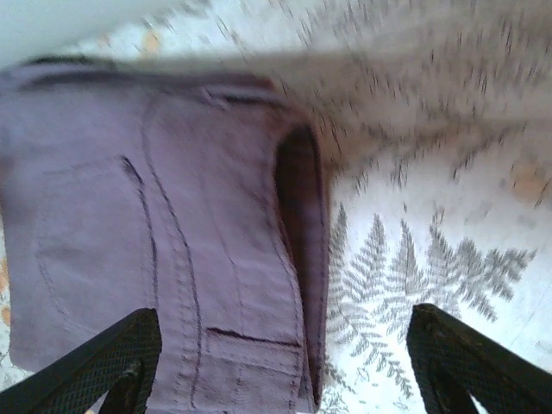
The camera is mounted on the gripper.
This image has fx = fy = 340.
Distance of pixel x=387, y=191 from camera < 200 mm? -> Yes.
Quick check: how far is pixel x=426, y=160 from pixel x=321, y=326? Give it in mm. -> Measured point to point, pixel x=426, y=160 and pixel x=321, y=326 are 100 mm apart.
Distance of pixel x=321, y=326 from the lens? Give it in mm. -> The camera sees pixel x=321, y=326 at a depth of 181 mm.
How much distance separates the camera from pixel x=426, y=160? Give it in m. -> The estimated depth of pixel x=426, y=160 from the camera is 0.149 m.
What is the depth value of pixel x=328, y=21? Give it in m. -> The estimated depth of pixel x=328, y=21 from the camera is 0.160 m.
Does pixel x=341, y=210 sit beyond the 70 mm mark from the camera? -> Yes.
